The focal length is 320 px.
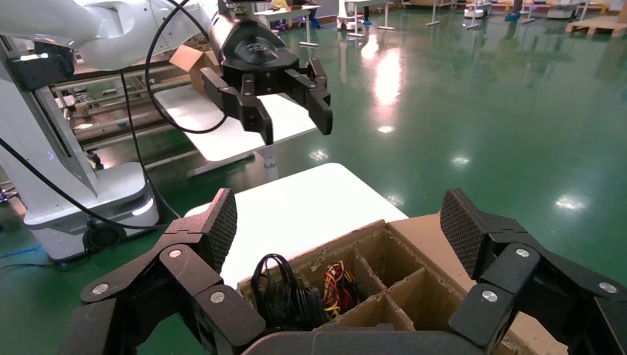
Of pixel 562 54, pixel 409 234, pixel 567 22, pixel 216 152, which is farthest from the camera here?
pixel 567 22

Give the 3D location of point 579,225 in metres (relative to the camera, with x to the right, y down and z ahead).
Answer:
(1.501, 0.254, 1.818)

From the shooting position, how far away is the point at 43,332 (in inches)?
58.51

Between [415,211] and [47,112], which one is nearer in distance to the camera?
[47,112]

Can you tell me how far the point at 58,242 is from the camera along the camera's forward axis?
1734mm

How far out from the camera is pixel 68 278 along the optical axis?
1.744m

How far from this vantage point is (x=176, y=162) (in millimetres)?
2713

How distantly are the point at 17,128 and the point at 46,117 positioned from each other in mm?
120

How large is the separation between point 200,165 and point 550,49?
17.756ft

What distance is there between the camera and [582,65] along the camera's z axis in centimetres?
415.3

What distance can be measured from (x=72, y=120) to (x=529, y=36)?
6751mm

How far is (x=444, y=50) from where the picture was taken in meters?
5.147

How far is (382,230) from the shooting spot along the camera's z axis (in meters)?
0.526

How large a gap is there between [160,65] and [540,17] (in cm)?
790.8

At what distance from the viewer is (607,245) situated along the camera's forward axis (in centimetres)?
168.5

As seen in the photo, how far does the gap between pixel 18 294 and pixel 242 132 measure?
146.8 cm

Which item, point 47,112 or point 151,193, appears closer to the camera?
point 47,112

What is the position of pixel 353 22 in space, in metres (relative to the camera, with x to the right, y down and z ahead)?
(0.788, -3.351, 6.802)

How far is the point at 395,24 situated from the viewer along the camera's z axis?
7171 millimetres

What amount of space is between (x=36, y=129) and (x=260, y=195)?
3.912 feet

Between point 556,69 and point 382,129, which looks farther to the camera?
point 556,69

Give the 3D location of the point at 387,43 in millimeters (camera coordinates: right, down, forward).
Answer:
(1286, -2457, 5742)

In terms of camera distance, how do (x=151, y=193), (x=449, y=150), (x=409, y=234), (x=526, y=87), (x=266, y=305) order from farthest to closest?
(x=526, y=87), (x=449, y=150), (x=151, y=193), (x=409, y=234), (x=266, y=305)
